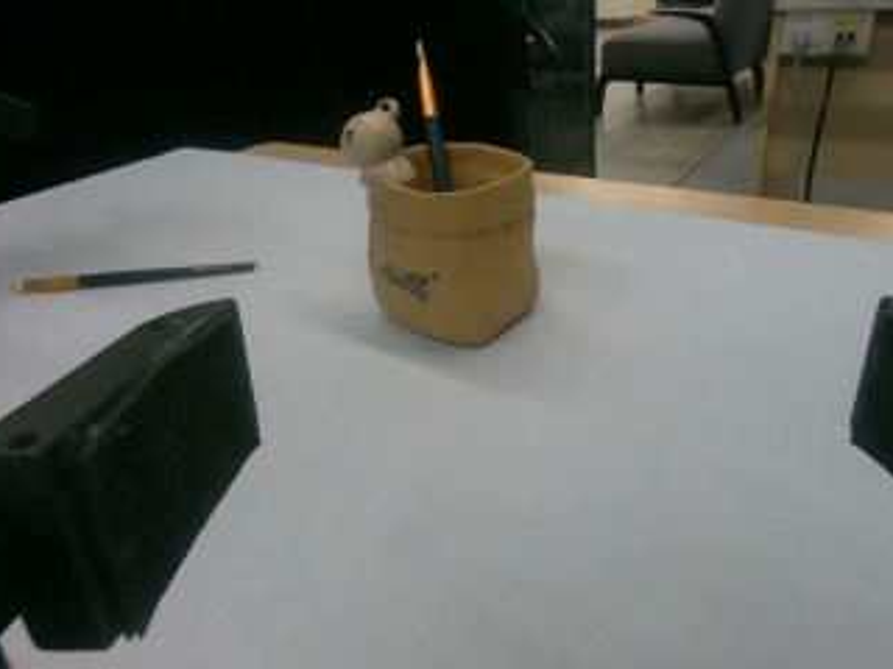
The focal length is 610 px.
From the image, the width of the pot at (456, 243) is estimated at 0.077 m.
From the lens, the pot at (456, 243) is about 0.260 m away.
